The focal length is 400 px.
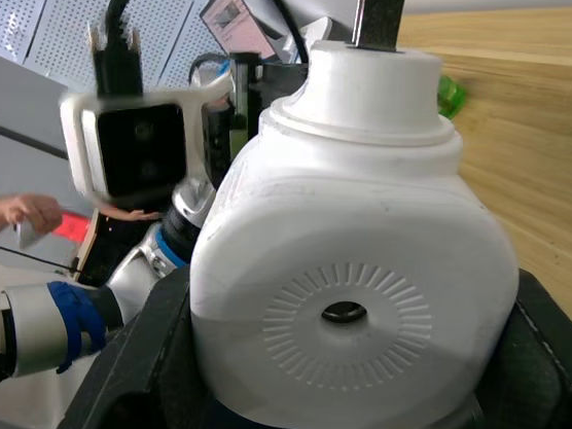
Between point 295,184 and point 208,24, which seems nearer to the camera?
point 295,184

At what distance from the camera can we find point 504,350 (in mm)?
72

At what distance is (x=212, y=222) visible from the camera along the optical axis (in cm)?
6.9

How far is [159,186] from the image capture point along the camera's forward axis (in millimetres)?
189

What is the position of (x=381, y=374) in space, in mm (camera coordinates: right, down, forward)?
(18, 31, 76)

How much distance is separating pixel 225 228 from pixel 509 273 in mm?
48

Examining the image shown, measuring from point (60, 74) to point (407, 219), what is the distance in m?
1.422

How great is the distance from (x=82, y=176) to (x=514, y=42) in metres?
0.453

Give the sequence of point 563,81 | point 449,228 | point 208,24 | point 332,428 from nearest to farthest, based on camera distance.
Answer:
point 449,228 → point 332,428 → point 563,81 → point 208,24

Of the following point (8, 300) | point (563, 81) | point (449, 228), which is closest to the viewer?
point (449, 228)

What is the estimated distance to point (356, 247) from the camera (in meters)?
0.063

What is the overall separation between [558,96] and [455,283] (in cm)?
39.0

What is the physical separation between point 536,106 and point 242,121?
0.320 meters

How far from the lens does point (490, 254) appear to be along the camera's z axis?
6.4 centimetres

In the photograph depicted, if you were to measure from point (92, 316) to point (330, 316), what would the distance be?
279 mm

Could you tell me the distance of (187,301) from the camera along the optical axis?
77 mm

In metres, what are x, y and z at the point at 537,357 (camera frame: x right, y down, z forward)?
(0.040, 0.023, 0.061)

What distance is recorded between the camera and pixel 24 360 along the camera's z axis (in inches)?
10.88

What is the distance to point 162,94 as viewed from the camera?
0.596ft

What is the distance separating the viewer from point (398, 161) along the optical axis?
0.063m

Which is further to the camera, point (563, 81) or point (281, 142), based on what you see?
point (563, 81)

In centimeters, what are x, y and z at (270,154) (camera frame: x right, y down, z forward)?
(-0.3, -1.1, 7.2)

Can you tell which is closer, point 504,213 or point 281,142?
point 281,142
